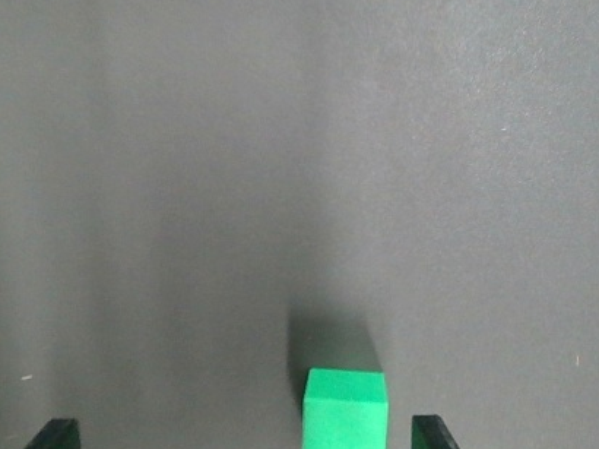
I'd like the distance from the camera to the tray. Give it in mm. I can't see the tray here.
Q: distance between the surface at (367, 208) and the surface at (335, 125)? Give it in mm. 40 millimetres
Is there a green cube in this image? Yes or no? Yes
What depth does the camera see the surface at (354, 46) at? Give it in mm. 250 millimetres
